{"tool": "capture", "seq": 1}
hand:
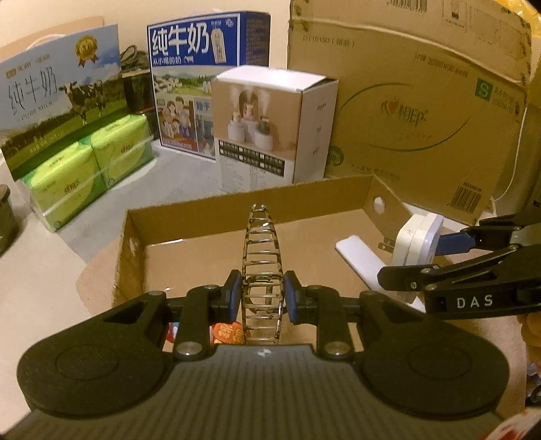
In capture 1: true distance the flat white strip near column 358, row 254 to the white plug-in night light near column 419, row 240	6.0 inches
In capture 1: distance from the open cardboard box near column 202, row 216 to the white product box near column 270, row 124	5.3 inches
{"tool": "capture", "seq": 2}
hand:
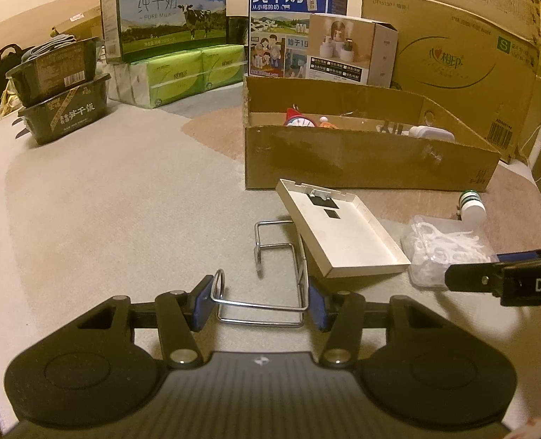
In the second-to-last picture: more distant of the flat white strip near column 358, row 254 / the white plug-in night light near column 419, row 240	The flat white strip
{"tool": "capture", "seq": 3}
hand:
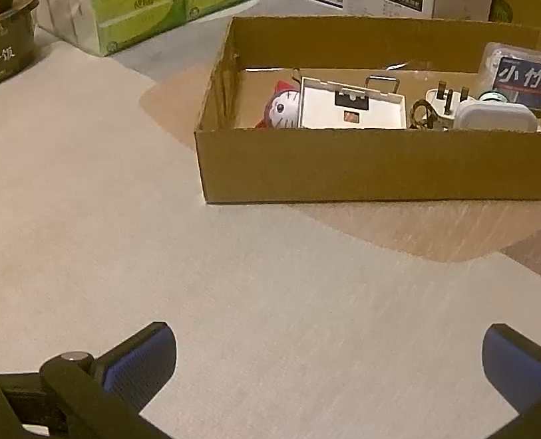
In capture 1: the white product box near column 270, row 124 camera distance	11.0 inches
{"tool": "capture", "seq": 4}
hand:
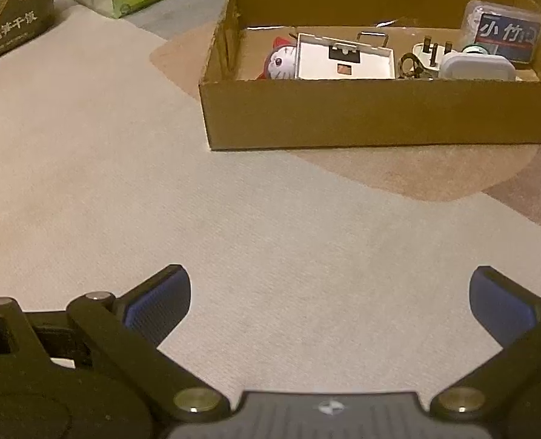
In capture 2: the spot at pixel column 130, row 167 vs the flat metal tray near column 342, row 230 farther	The spot at pixel column 130, row 167
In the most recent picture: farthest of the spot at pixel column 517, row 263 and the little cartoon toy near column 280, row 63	The little cartoon toy near column 280, row 63
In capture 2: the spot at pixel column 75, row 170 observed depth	10.4 inches
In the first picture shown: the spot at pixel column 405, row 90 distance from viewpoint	11.3 inches
